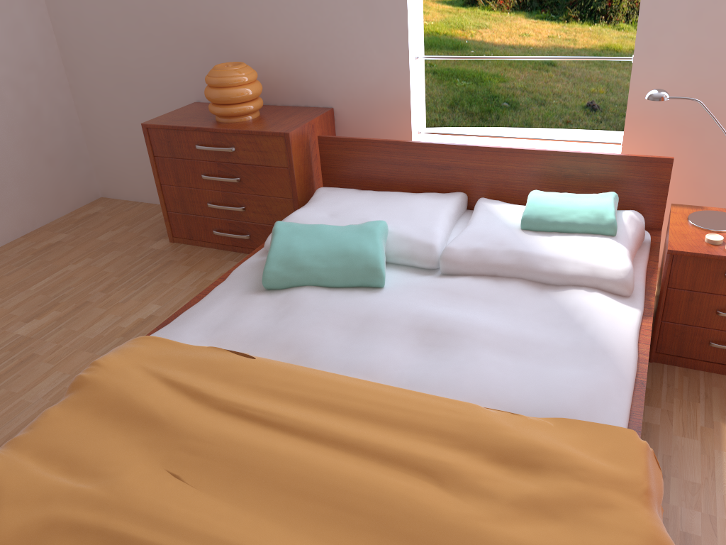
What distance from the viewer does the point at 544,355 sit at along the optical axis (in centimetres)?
170

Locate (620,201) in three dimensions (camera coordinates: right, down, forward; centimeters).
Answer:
(97, -27, 236)

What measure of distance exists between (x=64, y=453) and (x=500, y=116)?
13.2 feet

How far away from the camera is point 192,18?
3057 millimetres

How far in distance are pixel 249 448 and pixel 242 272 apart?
0.93 meters

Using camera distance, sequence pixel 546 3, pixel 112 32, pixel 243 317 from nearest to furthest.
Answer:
1. pixel 243 317
2. pixel 112 32
3. pixel 546 3

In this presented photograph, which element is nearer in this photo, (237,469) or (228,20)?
(237,469)

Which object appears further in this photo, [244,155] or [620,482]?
[244,155]

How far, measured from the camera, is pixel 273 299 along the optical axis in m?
2.03

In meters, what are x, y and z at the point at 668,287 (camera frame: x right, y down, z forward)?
(0.96, 0.05, 1.98)

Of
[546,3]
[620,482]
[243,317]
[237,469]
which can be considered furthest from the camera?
[546,3]

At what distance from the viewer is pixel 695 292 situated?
1.95m

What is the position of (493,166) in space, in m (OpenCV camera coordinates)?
(0.52, -0.42, 2.50)

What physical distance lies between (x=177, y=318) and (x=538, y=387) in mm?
1130

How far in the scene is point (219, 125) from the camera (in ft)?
9.25

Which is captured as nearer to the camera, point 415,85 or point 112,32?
point 415,85

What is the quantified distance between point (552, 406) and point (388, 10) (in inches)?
72.9

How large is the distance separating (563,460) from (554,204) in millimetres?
1111

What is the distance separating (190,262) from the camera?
3027 mm

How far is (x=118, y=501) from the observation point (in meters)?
1.31

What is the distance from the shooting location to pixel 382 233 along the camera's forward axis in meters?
2.19

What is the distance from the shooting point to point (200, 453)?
1419 mm

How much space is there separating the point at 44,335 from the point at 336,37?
176cm
